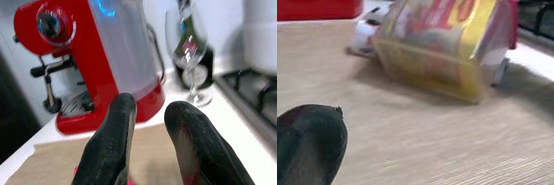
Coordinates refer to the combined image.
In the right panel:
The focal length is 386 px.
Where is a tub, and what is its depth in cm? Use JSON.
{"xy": [445, 39], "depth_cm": 26.1}
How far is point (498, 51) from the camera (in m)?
0.283
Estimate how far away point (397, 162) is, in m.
0.198
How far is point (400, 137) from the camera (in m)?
0.222
